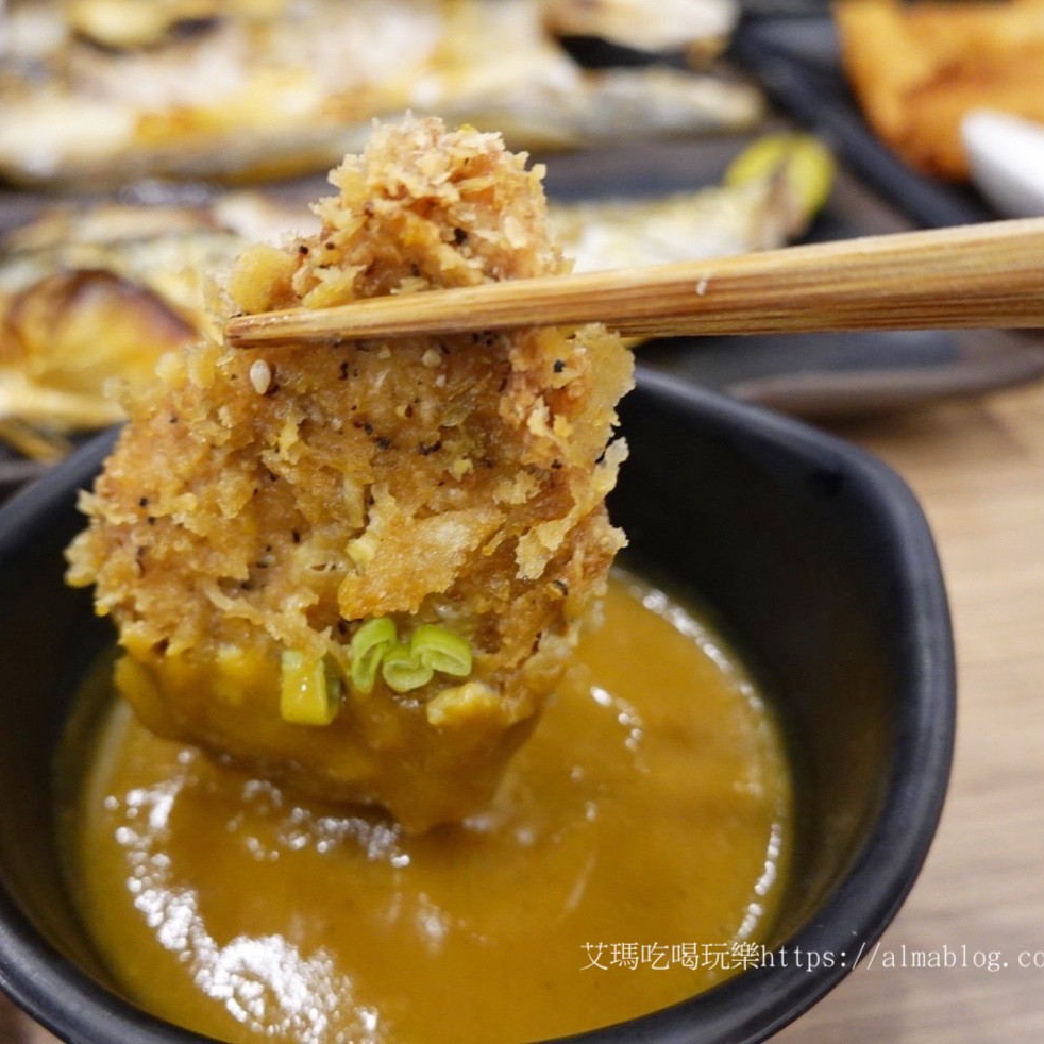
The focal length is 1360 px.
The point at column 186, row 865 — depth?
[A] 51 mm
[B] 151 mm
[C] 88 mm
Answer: [B] 151 mm
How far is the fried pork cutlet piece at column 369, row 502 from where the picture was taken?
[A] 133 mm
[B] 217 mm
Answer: [A] 133 mm
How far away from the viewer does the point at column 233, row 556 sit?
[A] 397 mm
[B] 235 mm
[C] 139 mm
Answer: [C] 139 mm
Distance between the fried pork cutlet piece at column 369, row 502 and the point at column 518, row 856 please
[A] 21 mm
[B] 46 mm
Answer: [B] 46 mm
